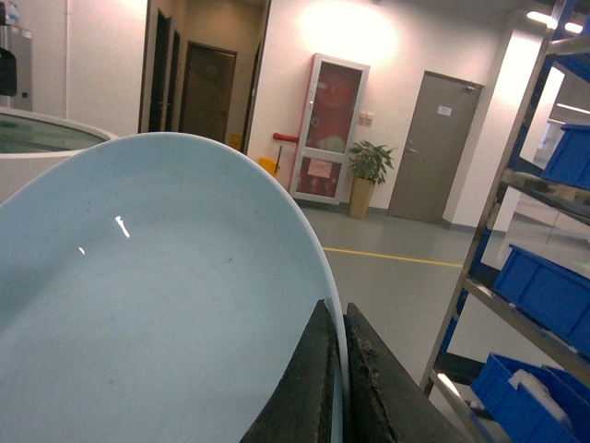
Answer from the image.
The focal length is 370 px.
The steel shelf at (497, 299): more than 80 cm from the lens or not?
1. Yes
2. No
1
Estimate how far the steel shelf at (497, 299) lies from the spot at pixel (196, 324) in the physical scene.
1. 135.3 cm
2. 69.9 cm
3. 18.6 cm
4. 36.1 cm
1
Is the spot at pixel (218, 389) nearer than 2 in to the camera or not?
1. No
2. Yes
1
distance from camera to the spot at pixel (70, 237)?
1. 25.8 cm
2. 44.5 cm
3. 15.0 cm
3
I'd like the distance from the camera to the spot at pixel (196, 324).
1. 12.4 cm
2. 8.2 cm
1
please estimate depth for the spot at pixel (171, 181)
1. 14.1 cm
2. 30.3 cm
1
